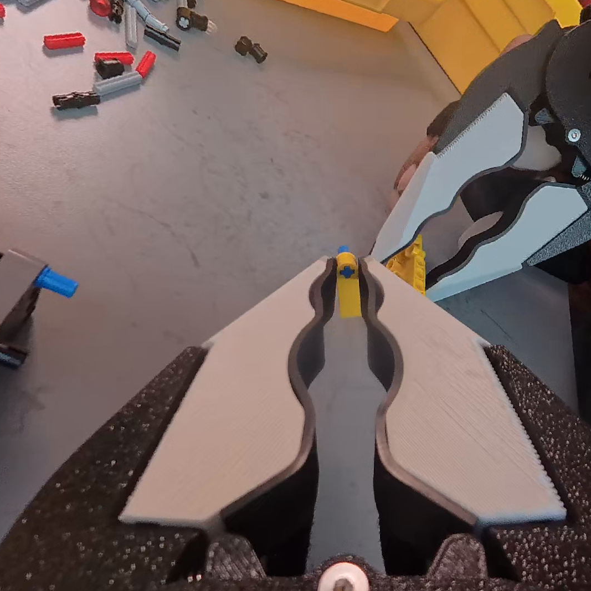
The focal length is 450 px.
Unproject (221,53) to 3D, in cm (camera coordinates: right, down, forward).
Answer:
(-3.7, -13.0, 25.2)

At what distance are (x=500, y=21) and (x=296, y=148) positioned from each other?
0.27 m

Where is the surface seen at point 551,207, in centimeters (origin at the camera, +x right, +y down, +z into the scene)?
(12.4, -4.2, 20.1)

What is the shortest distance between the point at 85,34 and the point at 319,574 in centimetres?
22.7

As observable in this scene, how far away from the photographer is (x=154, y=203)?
18.6cm

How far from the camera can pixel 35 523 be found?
6.8 cm

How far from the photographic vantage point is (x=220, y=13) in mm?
267

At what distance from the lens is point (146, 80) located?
0.21m

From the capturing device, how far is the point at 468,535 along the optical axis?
5.8cm

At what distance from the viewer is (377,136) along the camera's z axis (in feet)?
1.00

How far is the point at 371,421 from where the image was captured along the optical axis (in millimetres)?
192

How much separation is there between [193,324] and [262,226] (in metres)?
0.06

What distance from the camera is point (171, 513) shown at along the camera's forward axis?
66 millimetres

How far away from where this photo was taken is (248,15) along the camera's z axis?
0.28 metres

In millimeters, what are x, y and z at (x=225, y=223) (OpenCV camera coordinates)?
(-28, -31, 199)
